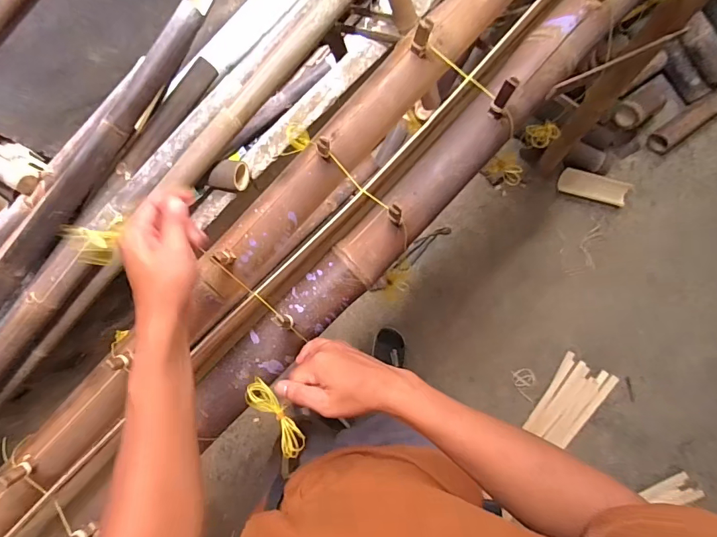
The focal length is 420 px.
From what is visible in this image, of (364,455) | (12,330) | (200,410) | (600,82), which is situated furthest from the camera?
(600,82)

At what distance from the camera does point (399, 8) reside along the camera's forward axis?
1.00 m

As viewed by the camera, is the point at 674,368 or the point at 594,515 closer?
the point at 594,515

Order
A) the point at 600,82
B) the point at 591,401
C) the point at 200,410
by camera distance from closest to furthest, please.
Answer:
the point at 200,410
the point at 600,82
the point at 591,401

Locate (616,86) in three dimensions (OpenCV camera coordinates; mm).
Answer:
(592, -423, 1032)

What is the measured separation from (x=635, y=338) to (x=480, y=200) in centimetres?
67.8

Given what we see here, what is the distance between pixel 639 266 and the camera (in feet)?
4.85

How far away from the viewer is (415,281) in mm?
1537

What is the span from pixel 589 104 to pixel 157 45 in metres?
1.09

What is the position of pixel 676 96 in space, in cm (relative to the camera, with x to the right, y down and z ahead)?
(103.5, -56.5, 148.3)

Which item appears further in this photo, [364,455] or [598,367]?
[598,367]

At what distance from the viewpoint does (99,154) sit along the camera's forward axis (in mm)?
1003

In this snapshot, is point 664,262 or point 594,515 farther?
point 664,262

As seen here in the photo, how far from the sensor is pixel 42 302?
3.036 ft

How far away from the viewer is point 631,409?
145.8 cm

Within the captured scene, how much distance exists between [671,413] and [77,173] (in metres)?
1.93

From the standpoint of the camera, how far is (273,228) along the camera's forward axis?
0.54m

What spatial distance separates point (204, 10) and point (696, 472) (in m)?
2.03

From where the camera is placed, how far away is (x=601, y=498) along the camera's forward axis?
1.259 ft

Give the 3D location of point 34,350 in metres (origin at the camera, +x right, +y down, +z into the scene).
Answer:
(-0.836, 0.211, 0.988)

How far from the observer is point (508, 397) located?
1460 mm

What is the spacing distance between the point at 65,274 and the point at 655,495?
1.87 m

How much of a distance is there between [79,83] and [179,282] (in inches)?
45.28
